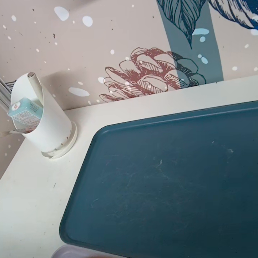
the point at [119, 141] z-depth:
21.1 inches.
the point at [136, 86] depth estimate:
24.2 inches.
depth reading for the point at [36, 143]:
22.2 inches.
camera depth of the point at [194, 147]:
17.4 inches.
